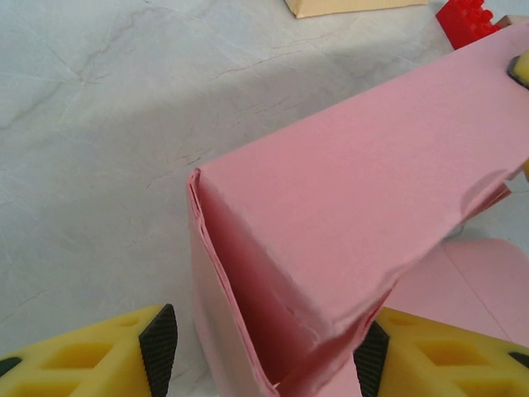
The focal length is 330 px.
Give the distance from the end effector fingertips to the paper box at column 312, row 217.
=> Roughly 4.7 cm.
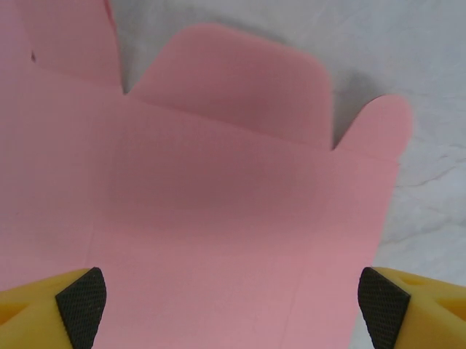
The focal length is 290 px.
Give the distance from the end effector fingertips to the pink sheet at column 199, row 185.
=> Roughly 5.5 cm.
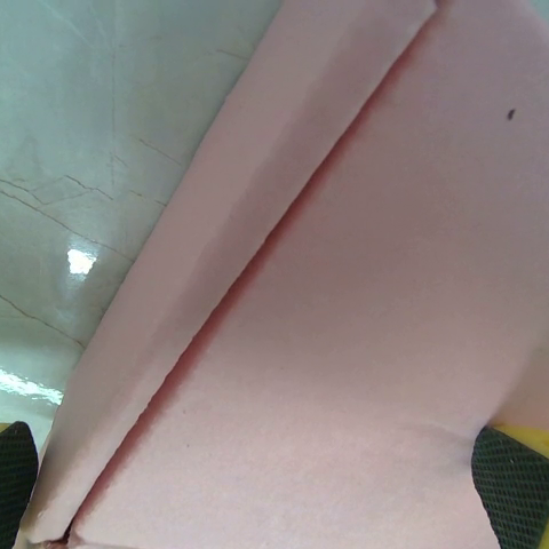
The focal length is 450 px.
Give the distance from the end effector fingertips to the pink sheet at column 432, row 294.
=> Roughly 4.8 cm.
